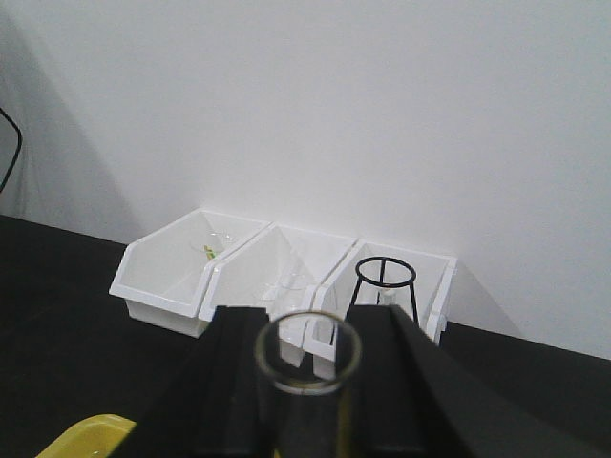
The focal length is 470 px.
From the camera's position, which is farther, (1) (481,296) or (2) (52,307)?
(2) (52,307)

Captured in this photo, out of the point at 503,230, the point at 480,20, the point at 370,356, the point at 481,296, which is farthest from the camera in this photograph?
the point at 481,296

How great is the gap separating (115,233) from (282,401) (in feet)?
3.316

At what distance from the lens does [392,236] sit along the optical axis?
0.755m

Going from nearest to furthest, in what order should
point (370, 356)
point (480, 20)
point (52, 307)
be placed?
point (370, 356)
point (480, 20)
point (52, 307)

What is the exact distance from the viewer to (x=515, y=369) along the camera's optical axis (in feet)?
2.143

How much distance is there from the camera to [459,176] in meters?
0.684

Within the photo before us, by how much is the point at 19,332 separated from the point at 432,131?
0.682 meters

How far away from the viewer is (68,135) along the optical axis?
97.3 cm

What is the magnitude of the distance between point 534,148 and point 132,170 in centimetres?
71.6

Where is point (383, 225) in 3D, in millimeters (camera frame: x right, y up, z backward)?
(126, -18, -756)

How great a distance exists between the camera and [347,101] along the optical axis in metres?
0.714

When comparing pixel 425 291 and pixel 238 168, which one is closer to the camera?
pixel 425 291

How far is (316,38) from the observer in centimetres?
70.2

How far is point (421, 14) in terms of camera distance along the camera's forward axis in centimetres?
63.6

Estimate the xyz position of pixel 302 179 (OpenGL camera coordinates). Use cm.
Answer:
(-0.5, 5.8, -78.8)

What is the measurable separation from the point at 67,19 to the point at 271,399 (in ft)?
3.237

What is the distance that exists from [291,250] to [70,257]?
0.465 metres

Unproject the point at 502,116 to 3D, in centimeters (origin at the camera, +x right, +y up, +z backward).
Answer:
(26.5, 13.1, -63.6)

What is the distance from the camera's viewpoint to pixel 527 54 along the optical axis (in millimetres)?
602

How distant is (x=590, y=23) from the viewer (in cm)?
56.5

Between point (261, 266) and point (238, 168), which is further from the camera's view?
point (238, 168)
